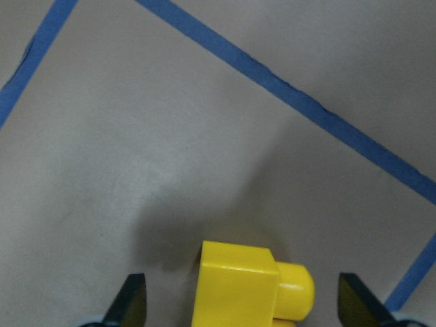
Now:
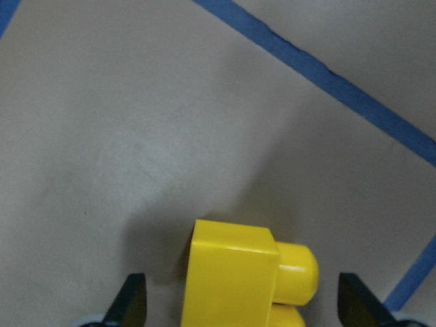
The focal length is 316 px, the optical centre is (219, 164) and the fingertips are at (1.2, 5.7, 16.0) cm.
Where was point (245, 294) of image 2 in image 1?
[249, 310]
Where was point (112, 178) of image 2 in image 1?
[127, 203]
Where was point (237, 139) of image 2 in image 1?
[241, 169]
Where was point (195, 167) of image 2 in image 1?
[203, 193]
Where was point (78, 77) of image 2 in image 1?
[98, 112]
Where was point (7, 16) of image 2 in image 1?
[37, 58]
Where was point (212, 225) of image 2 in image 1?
[218, 247]
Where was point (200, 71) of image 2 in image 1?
[209, 108]
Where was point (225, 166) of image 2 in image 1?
[230, 192]
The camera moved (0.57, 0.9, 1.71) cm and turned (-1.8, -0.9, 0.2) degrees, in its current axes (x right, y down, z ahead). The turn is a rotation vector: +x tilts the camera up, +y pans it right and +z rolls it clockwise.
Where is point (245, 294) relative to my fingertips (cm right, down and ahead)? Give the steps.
Same point in image 1: (249, 310)
Lens distortion: small
Corrected for the turn = (249, 310) rotated by (1.8, 0.9, -0.2) degrees = (254, 298)
Parallax in x = 254 - 245 = 9 px, too small to triangulate
Depth by eye ≈ 13.2 cm
Right of the camera = (x - centre x) · depth / focal length = (245 - 219) · 13.2 / 316 = 1.1 cm
Down from the camera = (y - centre y) · depth / focal length = (294 - 164) · 13.2 / 316 = 5.4 cm
From the fingertips = (right, down, depth) - fingertips = (1.1, 5.4, 13.2) - (1.2, 5.7, 16.0) = (-0.1, -0.3, -2.8) cm
Between the fingers? maybe
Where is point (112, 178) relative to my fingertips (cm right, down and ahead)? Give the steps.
Same point in image 1: (127, 203)
Lens distortion: small
Corrected for the turn = (127, 203) rotated by (1.8, 0.9, -0.2) degrees = (133, 193)
Parallax in x = 133 - 112 = 21 px
Pixels from centre = 133 - 219 = -86 px
Depth = (focal length · move right - pixels from centre · move ahead) / parallax = (316 · 0.57 - (-86) · 1.71) / 21 = (180.12 - (-147.06)) / 21 = 327.18 / 21 = 15.6 cm
Right of the camera = (x - centre x) · depth / focal length = (112 - 219) · 15.6 / 316 = -5.3 cm
Down from the camera = (y - centre y) · depth / focal length = (178 - 164) · 15.6 / 316 = 0.7 cm
From the fingertips = (right, down, depth) - fingertips = (-5.3, 0.7, 15.6) - (1.2, 5.7, 16.0) = (-6.5, -5.0, -0.4) cm
Between the fingers? no
